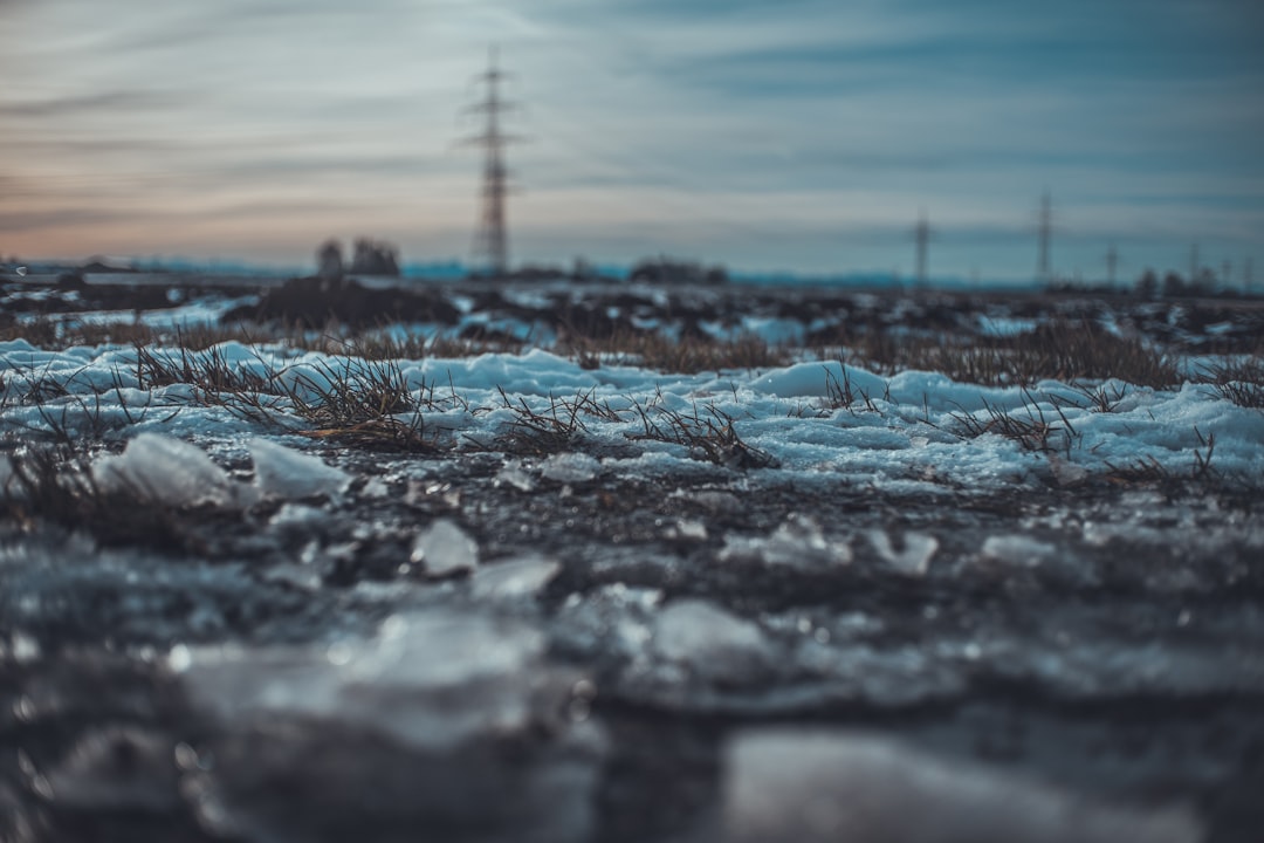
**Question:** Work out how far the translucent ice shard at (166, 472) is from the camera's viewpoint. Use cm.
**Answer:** 63.4 centimetres.

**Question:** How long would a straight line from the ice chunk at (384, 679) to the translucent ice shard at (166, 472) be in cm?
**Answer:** 29.4 centimetres.

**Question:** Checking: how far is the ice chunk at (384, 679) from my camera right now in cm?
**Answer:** 44.1 centimetres.

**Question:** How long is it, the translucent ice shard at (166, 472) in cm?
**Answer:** 9.6 centimetres.

